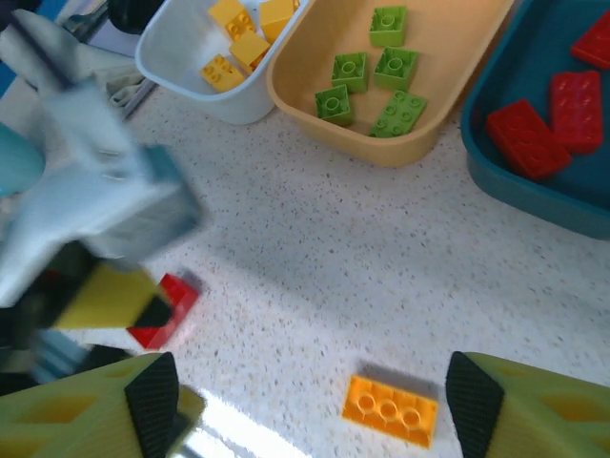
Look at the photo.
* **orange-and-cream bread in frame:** no
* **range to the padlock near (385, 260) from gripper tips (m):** no padlock in this image
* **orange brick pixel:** (391, 411)
